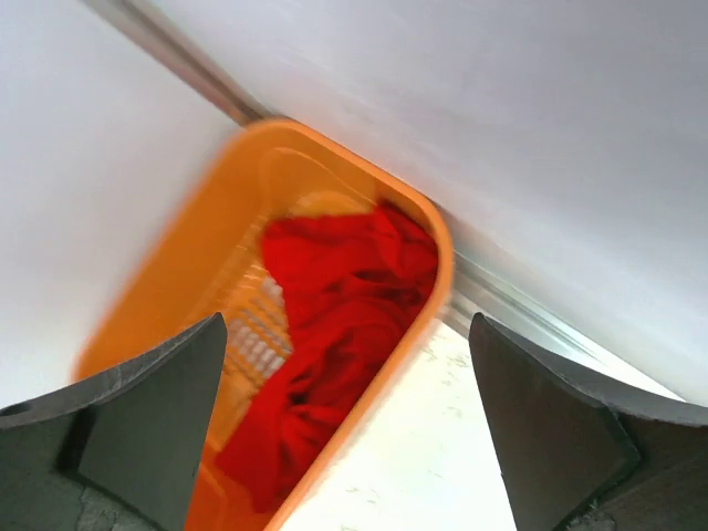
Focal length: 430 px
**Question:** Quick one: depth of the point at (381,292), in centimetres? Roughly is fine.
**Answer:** around 51 cm

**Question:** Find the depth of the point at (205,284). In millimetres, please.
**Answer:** around 519 mm

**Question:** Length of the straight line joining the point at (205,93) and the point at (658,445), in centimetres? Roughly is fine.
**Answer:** around 44 cm

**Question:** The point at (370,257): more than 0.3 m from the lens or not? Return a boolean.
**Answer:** true

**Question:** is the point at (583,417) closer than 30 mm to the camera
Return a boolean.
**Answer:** false

